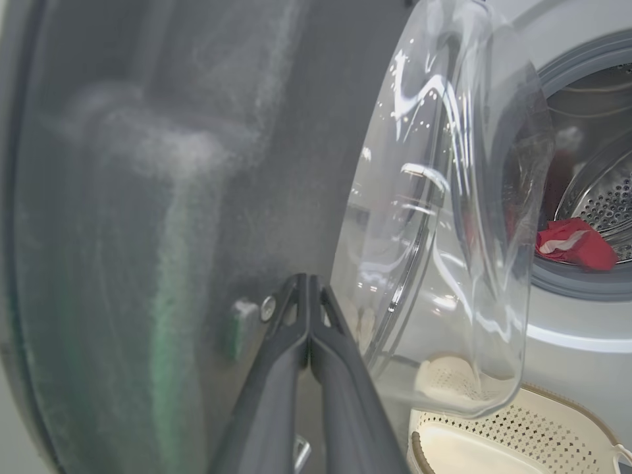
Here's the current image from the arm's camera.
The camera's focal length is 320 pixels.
How far from the camera would you say pixel (548, 341) is? 45.4 cm
How much farther than pixel (594, 290) is pixel (543, 432) from the camera? 6.9 cm
Pixel (561, 301) — depth? 44.2 cm
Looking at this photo, what's the depth of pixel (552, 310)? 45.0 cm
